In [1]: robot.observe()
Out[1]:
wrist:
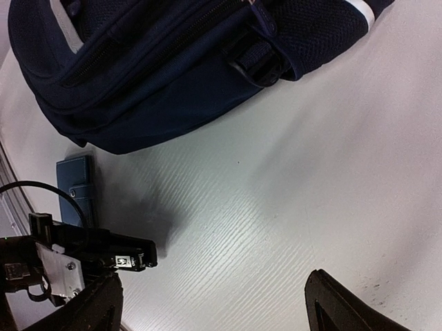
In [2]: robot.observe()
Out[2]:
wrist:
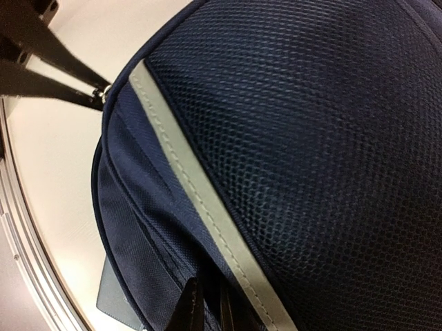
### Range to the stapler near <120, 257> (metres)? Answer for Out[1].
around 0.205 metres

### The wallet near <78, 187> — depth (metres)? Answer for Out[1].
around 0.299 metres

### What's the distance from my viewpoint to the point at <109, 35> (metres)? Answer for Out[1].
around 0.113 metres

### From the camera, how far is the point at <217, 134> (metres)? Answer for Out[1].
around 0.254 metres

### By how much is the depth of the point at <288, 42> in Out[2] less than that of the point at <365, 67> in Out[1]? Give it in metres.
0.132 metres

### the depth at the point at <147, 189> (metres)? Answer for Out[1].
around 0.280 metres

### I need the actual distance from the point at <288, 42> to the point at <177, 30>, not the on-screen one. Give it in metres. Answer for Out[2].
around 0.044 metres

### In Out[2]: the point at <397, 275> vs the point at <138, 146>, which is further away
the point at <138, 146>

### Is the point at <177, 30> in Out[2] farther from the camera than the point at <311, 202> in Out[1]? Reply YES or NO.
NO

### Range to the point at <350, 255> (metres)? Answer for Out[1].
around 0.206 metres

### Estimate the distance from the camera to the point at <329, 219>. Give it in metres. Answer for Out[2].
around 0.066 metres

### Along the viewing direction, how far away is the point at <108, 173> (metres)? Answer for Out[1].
around 0.301 metres

